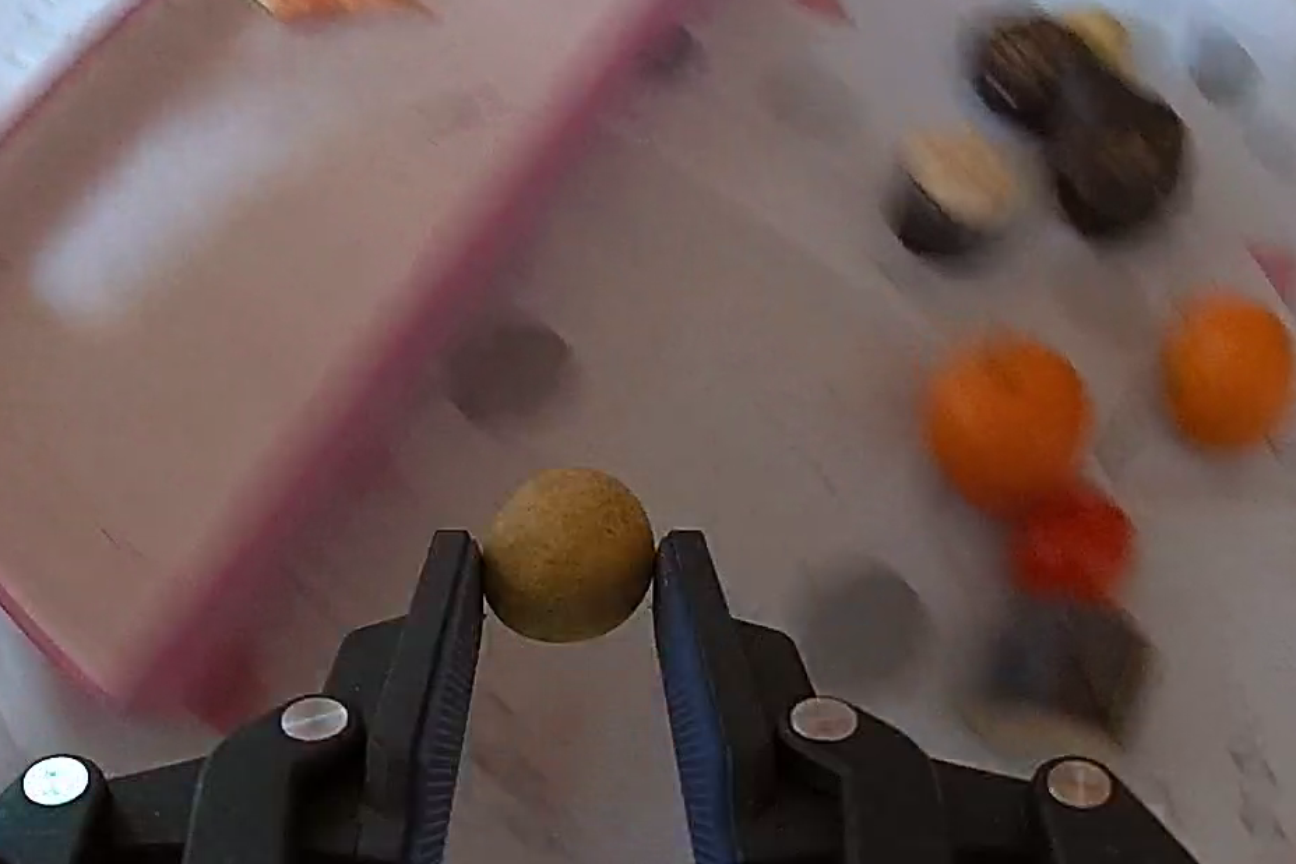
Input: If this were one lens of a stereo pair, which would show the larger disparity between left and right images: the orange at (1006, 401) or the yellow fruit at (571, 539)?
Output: The yellow fruit.
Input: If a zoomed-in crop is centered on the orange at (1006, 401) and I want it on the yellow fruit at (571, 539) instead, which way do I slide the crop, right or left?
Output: Left.
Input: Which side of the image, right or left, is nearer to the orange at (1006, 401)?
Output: Right.
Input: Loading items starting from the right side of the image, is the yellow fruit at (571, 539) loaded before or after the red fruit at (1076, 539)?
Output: After.
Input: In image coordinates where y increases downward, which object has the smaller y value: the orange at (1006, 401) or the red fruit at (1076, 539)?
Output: The orange.
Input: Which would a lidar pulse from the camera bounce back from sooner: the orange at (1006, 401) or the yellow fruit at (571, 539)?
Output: The yellow fruit.
